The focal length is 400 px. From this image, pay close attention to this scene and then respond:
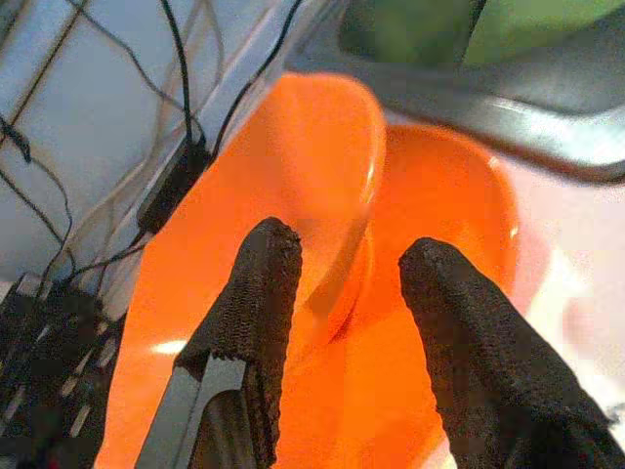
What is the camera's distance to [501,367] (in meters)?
0.060

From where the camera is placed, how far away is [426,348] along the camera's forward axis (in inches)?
3.52

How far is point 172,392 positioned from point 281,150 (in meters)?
0.194

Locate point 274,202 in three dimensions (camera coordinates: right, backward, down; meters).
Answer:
(-0.026, -0.251, -0.021)

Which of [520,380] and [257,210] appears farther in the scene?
[257,210]

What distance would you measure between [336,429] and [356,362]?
0.029 meters

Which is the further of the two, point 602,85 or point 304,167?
point 304,167

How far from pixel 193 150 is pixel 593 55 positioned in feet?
1.413

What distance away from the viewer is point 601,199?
13.9 cm

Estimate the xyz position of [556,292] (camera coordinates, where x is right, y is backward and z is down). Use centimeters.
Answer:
(8.4, -13.7, 2.0)

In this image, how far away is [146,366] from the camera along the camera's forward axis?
8.82 inches

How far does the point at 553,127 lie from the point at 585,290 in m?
0.068

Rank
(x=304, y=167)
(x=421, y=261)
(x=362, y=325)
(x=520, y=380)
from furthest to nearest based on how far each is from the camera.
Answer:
1. (x=304, y=167)
2. (x=362, y=325)
3. (x=421, y=261)
4. (x=520, y=380)

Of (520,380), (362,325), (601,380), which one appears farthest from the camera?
(362,325)

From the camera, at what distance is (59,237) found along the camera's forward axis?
0.532 metres

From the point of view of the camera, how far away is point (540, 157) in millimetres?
156

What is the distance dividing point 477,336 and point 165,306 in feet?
0.745

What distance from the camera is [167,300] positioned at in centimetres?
25.6

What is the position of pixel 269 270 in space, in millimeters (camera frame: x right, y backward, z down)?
(-10, -83, 7)

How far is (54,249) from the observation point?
53.9 centimetres

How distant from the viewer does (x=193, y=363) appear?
0.215 feet

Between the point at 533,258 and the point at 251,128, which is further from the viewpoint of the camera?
the point at 251,128

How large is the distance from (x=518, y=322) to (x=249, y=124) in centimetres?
21.4
